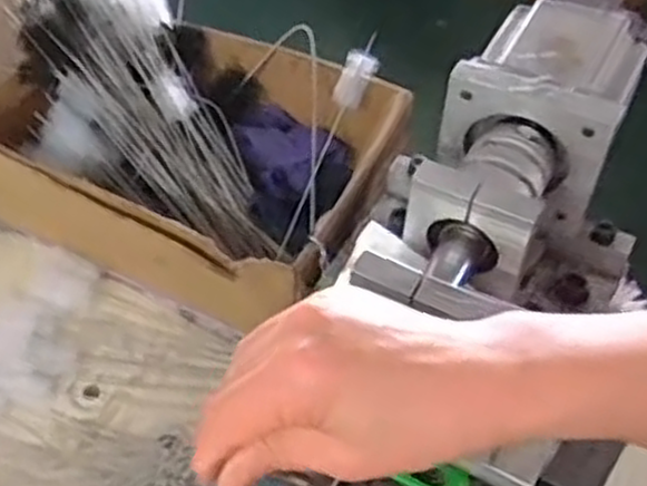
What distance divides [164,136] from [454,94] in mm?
216

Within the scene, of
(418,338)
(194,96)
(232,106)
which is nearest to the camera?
(418,338)

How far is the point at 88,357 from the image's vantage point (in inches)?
21.83

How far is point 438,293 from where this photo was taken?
1.256 ft

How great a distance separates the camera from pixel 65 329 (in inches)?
22.06

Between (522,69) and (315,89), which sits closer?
(522,69)

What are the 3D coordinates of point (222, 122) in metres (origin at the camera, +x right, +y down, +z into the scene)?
(-0.074, -0.088, 0.605)

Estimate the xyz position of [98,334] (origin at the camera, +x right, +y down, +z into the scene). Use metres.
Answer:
(-0.154, 0.064, 0.563)

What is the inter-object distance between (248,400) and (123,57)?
0.367 meters

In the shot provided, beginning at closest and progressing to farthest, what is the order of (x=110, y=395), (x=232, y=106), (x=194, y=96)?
(x=110, y=395) → (x=194, y=96) → (x=232, y=106)

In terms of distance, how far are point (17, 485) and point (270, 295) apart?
19.1cm

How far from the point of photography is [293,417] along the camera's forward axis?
1.024 ft

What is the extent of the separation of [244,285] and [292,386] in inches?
8.14

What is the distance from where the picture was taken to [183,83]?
0.598 metres

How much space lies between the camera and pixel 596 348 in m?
0.334

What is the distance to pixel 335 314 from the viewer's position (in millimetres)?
326

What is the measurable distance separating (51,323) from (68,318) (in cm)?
1.2

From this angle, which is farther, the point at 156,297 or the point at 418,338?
the point at 156,297

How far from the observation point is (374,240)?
458mm

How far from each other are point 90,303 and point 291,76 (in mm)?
231

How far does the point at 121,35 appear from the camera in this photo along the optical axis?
1.982 feet

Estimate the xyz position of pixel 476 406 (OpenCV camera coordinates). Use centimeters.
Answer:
(5.3, 5.8, 31.9)

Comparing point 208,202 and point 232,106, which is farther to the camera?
point 232,106
